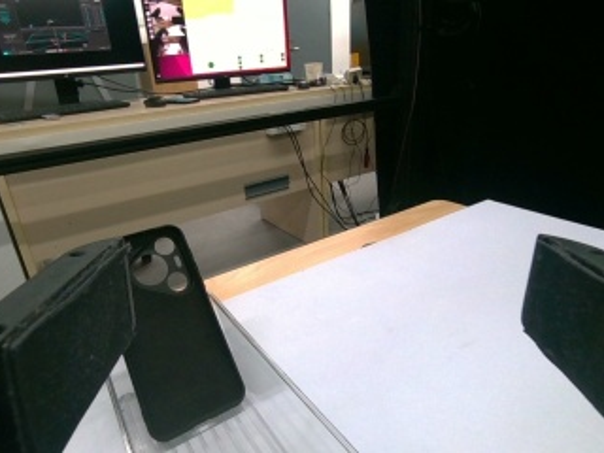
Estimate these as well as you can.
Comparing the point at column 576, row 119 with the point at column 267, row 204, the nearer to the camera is the point at column 576, row 119.
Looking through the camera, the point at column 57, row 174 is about 4.1 feet away.
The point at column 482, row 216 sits 2.2 feet from the camera.
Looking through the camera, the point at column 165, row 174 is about 4.7 feet away.
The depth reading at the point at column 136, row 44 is 5.3 feet.
